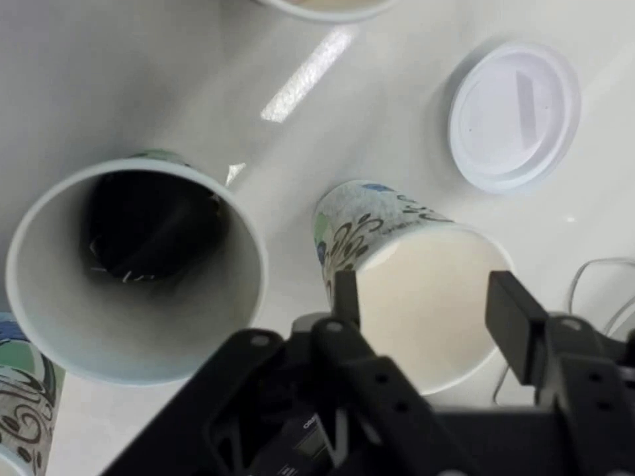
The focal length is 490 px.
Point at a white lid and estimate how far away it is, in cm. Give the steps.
Location: (512, 118)
Opposite edges: (474, 187), (550, 48)
Size in pixels = sqrt((550 - 474)^2 + (187 - 48)^2) = 158 px
Actual size ≈ 9.6 cm
Distance = focal length * actual size / size in pixels = 490 * 9.6 / 158 = 29.8 cm
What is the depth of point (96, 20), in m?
0.23
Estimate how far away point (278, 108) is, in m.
0.27
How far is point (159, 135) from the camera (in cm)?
26.2
